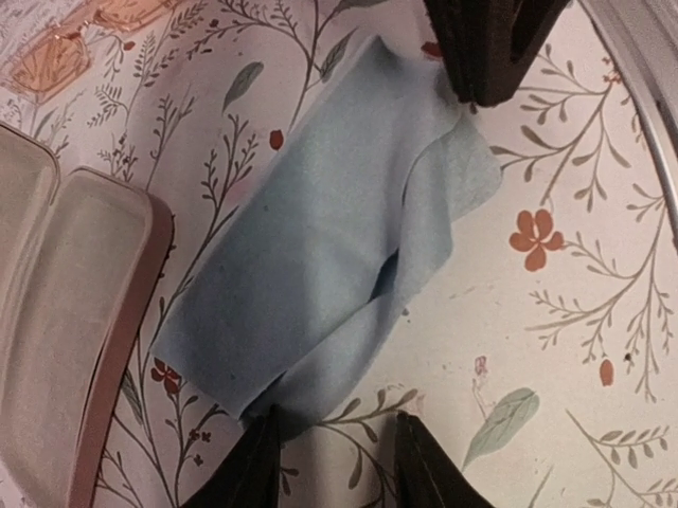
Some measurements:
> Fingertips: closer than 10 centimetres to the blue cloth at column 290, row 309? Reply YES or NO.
YES
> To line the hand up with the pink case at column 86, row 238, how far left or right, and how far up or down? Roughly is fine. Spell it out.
Eleven centimetres left and three centimetres up
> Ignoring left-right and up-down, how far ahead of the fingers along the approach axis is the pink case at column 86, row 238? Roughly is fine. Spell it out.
Six centimetres
